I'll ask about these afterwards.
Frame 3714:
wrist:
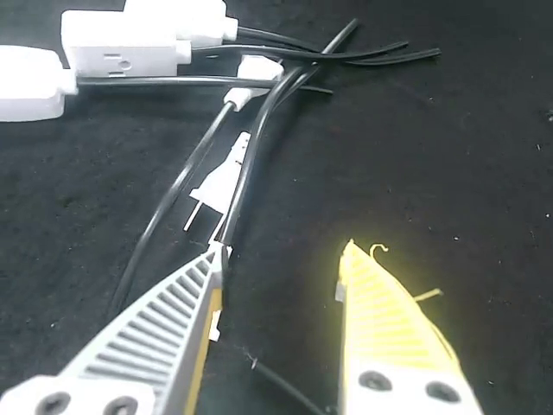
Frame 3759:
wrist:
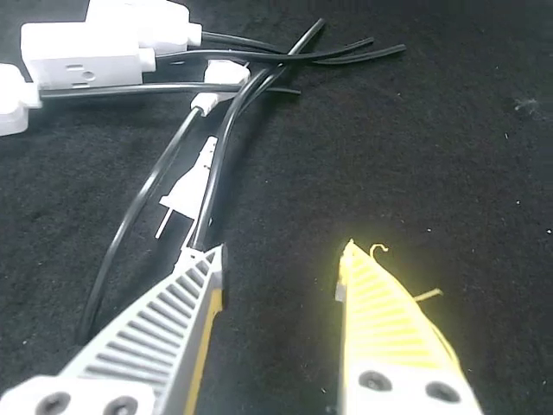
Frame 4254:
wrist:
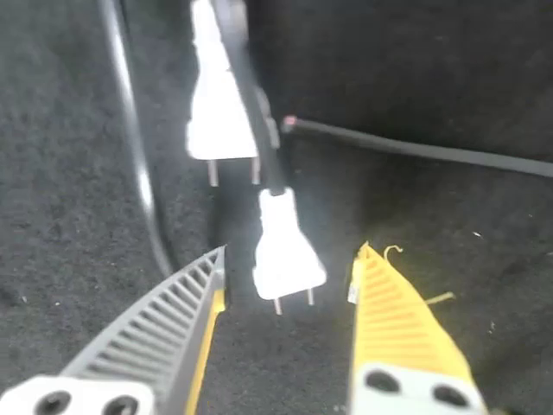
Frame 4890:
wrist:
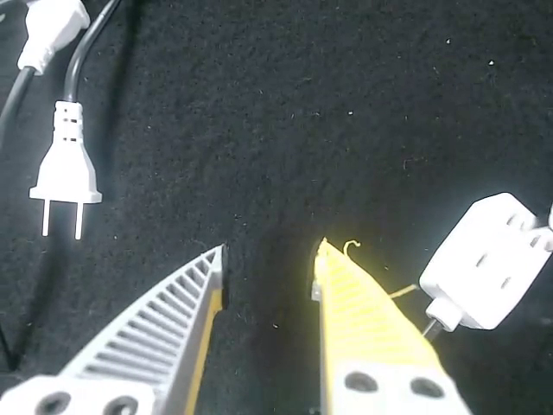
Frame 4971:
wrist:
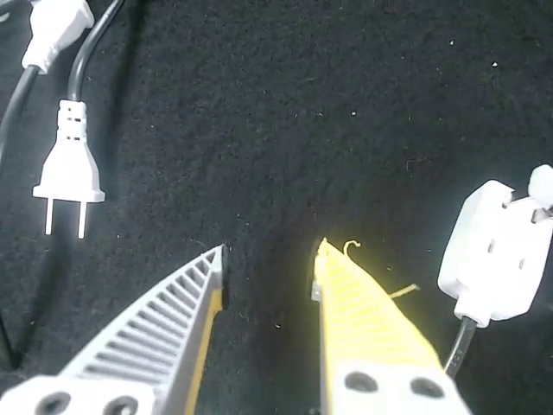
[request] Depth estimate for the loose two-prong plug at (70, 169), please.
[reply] Maybe 0.148m.
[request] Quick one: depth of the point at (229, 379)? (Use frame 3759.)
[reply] 0.161m or so.
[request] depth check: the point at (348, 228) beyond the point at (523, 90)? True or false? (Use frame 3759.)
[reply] False
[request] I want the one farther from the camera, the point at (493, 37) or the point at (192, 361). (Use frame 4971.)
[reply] The point at (493, 37) is more distant.
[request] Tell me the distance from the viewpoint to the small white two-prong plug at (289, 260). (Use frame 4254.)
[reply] Roughly 0.123m.
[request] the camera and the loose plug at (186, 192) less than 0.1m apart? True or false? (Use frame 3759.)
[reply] False
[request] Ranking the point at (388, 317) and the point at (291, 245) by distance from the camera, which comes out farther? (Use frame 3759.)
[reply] Farther: the point at (291, 245)
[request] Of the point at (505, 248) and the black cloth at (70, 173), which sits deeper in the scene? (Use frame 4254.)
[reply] That would be the point at (505, 248).
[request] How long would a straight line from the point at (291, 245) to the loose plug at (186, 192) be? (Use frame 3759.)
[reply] I get 0.056m.
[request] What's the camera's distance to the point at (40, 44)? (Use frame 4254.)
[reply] Depth: 0.092m.
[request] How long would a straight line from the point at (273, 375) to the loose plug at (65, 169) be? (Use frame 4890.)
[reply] Approximately 0.111m.
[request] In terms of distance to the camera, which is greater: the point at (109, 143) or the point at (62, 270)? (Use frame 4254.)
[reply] I'd go with the point at (62, 270).
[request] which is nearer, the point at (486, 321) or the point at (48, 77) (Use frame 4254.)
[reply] The point at (48, 77) is closer.
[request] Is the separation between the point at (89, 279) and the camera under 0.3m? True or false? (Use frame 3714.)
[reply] True
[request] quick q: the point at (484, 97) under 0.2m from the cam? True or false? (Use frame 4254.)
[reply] True
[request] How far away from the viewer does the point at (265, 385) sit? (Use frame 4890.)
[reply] 0.150m, roughly.
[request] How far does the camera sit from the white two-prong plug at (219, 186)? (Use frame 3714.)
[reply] Roughly 0.173m from the viewpoint.
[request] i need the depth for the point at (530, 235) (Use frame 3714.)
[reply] Roughly 0.211m.
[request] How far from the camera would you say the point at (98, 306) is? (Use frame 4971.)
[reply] Depth: 0.152m.
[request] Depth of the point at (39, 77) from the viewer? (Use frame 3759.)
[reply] Roughly 0.176m.
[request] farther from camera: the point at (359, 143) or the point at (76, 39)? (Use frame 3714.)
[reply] The point at (359, 143) is more distant.
